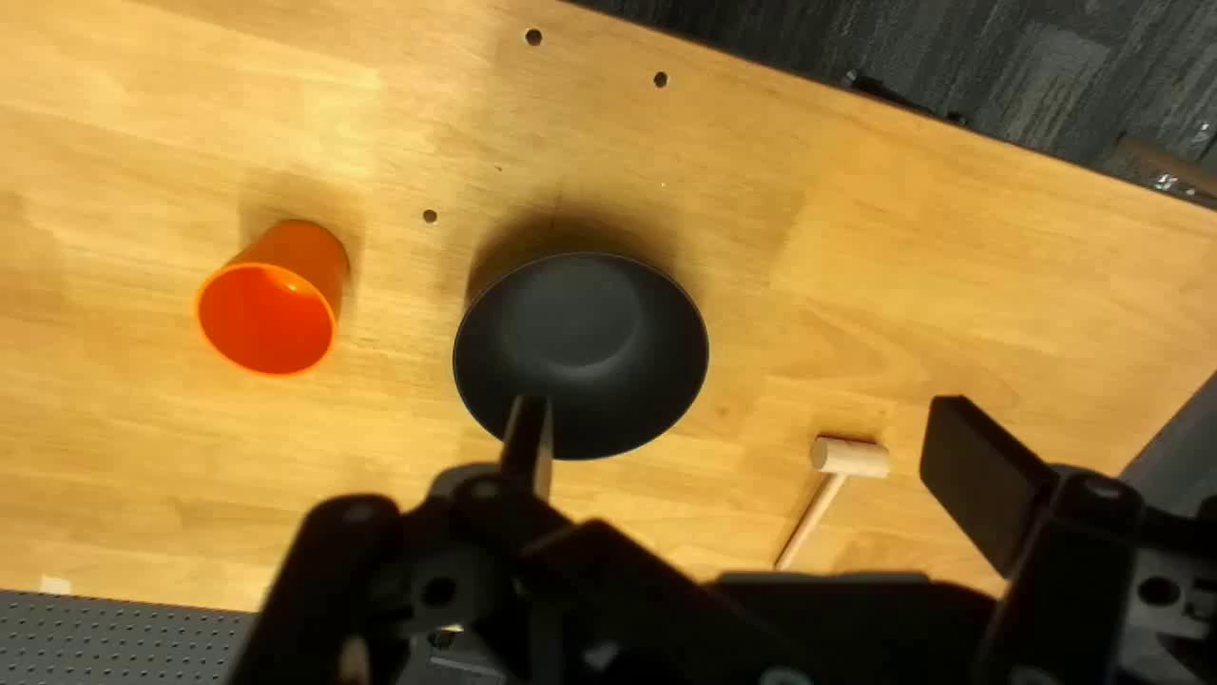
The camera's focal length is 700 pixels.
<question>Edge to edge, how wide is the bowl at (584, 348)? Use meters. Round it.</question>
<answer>0.17 meters</answer>
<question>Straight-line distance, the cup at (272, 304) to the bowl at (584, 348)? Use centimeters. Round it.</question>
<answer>21 centimeters</answer>
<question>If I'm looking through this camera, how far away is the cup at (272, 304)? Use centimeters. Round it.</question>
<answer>45 centimeters</answer>
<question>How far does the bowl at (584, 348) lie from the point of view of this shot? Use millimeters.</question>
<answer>521 millimeters</answer>
